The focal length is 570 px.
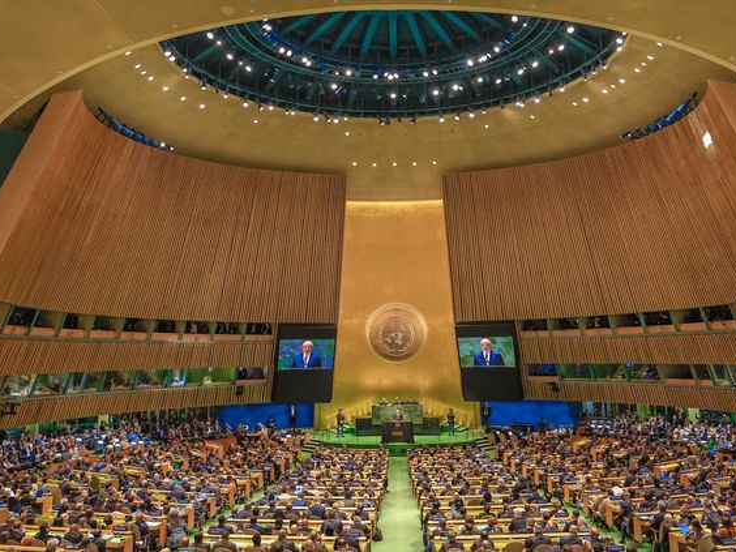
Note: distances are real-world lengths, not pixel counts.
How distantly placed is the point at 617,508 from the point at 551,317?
11.1 metres

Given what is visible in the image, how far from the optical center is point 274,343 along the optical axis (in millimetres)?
23980

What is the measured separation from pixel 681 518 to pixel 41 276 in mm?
16937

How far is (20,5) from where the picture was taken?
958 centimetres

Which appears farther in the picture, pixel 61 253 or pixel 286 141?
pixel 286 141

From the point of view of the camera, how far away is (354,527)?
33.6 ft

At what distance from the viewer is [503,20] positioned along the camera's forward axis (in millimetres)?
18368

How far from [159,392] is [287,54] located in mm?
12962

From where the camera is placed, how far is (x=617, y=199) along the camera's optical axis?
64.4 ft

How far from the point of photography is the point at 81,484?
1444 cm

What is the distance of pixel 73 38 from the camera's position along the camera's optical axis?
34.8 ft

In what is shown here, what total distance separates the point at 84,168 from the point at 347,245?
1334cm

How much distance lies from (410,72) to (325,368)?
12.1 metres

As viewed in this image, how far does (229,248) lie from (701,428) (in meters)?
20.3

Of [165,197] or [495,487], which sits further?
[165,197]

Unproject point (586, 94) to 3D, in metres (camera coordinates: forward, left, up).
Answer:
(18.38, -7.26, 6.03)

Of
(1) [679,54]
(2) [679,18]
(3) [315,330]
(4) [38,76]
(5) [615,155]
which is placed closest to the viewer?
(2) [679,18]

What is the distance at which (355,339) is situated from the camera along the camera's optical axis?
92.0 feet

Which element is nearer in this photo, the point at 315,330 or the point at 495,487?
the point at 495,487

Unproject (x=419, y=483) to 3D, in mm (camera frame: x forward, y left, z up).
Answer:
(14559, -1337, -5342)

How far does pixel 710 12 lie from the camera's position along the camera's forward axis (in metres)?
9.09

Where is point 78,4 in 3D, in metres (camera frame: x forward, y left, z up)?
(9.60, 4.69, 4.42)

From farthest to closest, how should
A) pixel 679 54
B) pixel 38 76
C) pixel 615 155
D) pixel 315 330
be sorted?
pixel 315 330 > pixel 615 155 > pixel 679 54 > pixel 38 76
